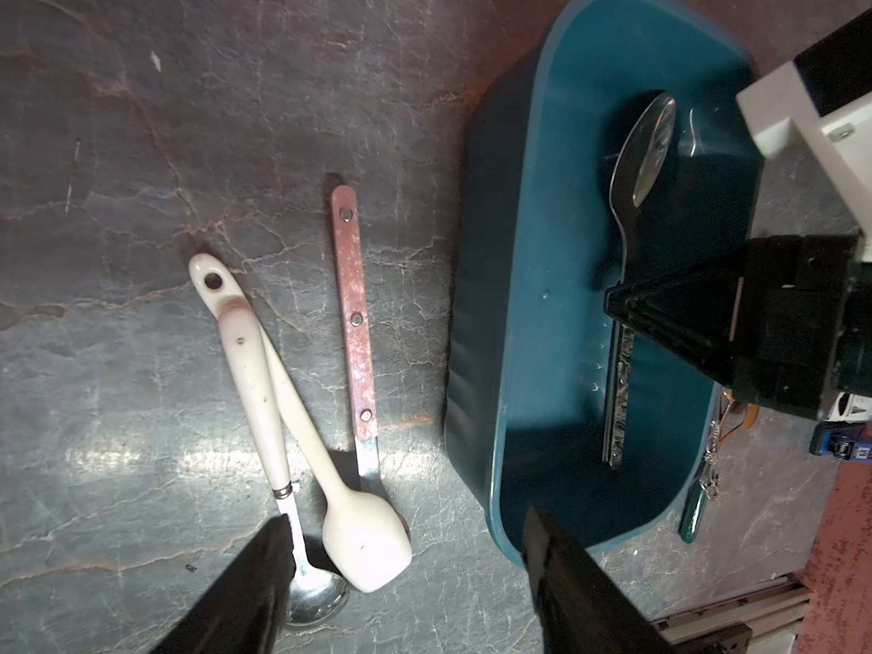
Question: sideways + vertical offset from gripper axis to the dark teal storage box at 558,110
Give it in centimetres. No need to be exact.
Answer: 9 centimetres to the right / 10 centimetres up

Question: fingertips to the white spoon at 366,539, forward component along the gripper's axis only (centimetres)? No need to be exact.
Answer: 5 centimetres

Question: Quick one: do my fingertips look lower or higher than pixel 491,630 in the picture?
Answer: Higher

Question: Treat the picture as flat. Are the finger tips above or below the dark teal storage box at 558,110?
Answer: Below

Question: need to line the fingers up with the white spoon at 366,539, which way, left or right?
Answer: Left

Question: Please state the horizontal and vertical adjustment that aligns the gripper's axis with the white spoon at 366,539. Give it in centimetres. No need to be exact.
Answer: 2 centimetres to the left / 8 centimetres down

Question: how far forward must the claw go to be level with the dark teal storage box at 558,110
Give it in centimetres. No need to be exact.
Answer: 18 centimetres

